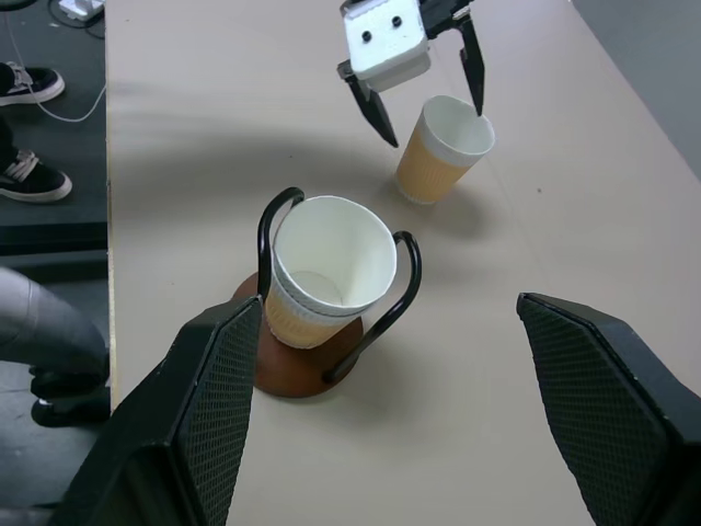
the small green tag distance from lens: not in the image
depth reading for the loose cup: 0.373 metres
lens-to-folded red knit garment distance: folded red knit garment not found
